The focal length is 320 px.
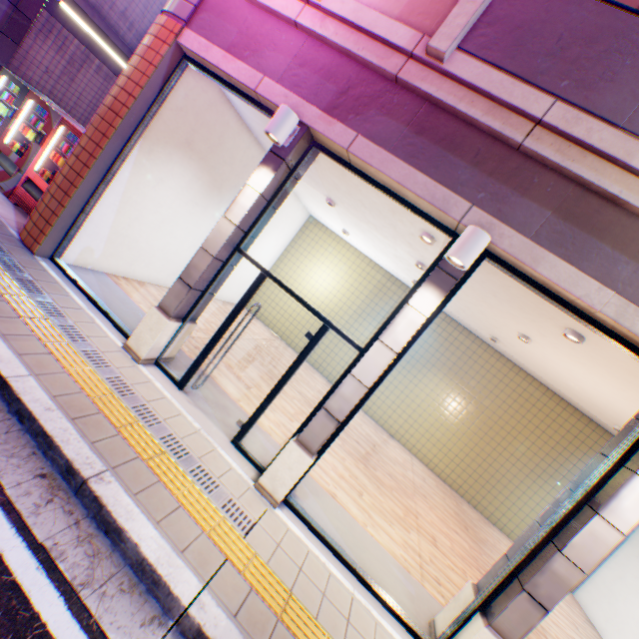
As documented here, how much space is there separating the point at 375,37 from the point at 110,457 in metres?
5.80

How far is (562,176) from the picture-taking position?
3.61 meters

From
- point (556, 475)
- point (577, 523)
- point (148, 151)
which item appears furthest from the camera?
point (556, 475)

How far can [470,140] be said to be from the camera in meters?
3.88

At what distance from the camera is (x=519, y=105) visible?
358 centimetres

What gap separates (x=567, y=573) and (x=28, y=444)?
5545 mm

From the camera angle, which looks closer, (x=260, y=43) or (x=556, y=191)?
(x=556, y=191)

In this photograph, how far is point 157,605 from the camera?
2580 mm

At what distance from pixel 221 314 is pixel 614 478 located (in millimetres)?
9079

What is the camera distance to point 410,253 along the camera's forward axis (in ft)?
23.5

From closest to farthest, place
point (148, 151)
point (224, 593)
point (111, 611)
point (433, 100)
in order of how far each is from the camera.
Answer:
point (111, 611) < point (224, 593) < point (433, 100) < point (148, 151)

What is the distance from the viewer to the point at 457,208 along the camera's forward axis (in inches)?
152

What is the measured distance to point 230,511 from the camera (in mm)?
3615

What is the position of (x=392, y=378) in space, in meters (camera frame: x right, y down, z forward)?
(2.55, 2.06, 11.10)

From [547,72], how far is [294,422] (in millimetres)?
6595

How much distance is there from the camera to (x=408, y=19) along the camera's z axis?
4.14m

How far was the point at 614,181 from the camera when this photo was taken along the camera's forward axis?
3377 millimetres

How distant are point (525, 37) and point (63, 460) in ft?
21.4

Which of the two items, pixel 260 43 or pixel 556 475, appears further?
pixel 556 475

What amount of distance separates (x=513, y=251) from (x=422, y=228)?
6.08 ft

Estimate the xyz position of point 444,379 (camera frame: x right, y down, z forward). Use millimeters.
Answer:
(4192, 2021, 10688)

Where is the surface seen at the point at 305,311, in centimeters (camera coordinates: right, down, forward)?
(-55, -32, 1206)
